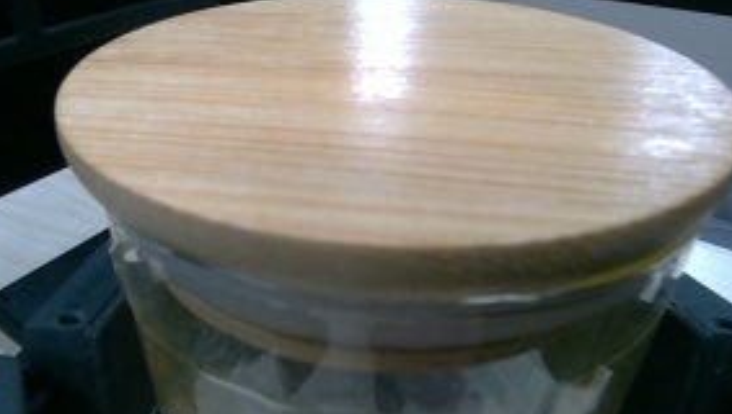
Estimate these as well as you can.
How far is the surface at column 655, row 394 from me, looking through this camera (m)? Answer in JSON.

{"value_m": 0.078}

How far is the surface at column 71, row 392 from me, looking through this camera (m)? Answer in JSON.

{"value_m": 0.066}

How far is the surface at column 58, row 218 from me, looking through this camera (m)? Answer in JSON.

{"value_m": 0.367}

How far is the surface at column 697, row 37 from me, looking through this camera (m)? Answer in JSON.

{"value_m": 1.364}

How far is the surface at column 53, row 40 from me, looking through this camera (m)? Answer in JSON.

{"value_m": 0.266}

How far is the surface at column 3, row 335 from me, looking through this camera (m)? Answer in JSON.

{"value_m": 0.277}

